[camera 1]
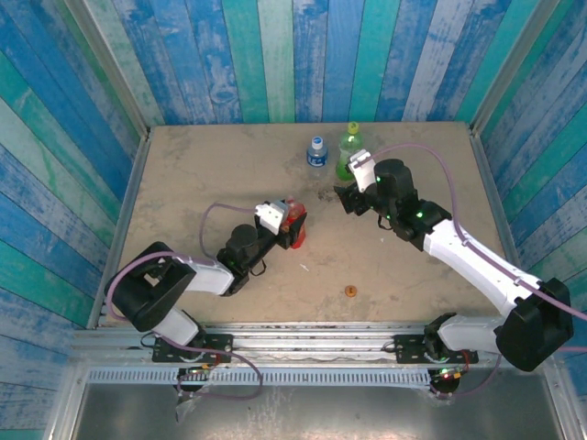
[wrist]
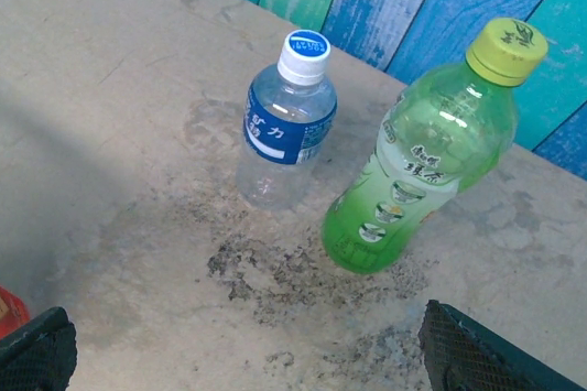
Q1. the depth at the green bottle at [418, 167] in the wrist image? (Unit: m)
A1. 0.240

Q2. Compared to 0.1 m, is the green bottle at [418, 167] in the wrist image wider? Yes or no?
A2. no

